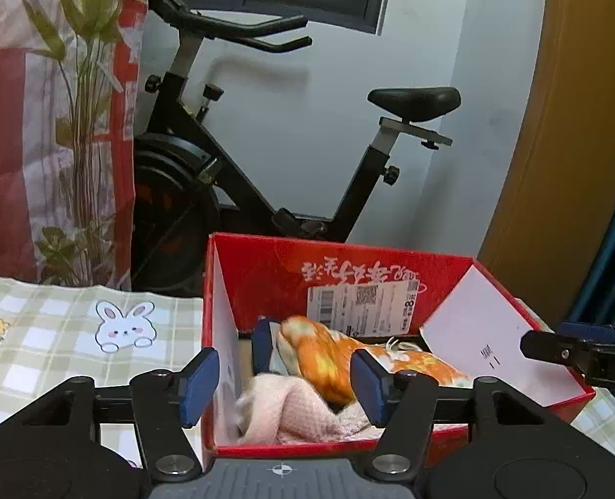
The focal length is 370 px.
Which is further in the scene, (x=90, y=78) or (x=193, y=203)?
(x=193, y=203)

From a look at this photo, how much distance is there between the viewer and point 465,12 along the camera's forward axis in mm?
982

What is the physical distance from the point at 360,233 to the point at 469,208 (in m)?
0.489

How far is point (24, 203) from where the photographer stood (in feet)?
1.603

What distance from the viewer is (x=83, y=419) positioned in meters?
0.066

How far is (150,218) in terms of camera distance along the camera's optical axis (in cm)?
102.3

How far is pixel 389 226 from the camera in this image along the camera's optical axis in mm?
1353

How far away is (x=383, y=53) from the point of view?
1.096 meters

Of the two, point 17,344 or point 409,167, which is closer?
point 17,344

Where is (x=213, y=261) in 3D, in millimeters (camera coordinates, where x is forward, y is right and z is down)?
(302, -79, 10)

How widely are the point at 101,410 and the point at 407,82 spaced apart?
128.4cm

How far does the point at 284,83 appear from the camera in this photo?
1.144 m

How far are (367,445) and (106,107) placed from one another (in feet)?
2.652

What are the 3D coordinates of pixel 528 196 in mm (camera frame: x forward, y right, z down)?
(650, 455, -113)

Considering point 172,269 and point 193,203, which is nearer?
point 193,203

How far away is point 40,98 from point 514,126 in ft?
3.258

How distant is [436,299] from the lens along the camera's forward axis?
427 mm

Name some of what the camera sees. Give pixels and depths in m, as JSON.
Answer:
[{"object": "worktop", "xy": [44, 330], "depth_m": 0.329}, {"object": "cream towel", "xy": [304, 416], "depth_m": 0.190}, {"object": "red box", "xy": [388, 276], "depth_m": 0.396}]
